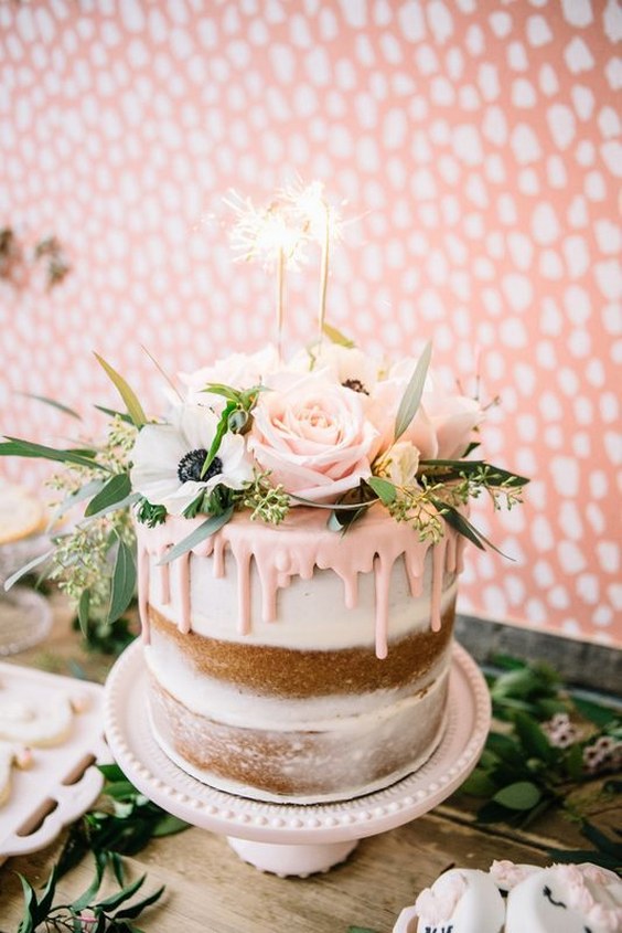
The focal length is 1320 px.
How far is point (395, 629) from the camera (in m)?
0.692
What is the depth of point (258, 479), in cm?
66.4
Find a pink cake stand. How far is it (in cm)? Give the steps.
Location: (292, 822)
Edge pixels: (127, 775), (461, 782)
Span in the image = √((461 − 127)² + (782 − 775)²) = 334 px
Actual span ≈ 18.6 cm
Distance from the camera = focal length × actual span ÷ span in the image = 1320 × 18.6 ÷ 334 = 73.5 cm
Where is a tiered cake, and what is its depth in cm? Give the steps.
Location: (298, 653)
Edge pixels: (146, 657), (450, 648)
Span in the image = √((450 − 146)² + (657 − 648)²) = 304 px
Actual span ≈ 16.0 cm
Distance from the camera = focal length × actual span ÷ span in the image = 1320 × 16.0 ÷ 304 = 69.5 cm
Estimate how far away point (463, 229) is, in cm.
91.3
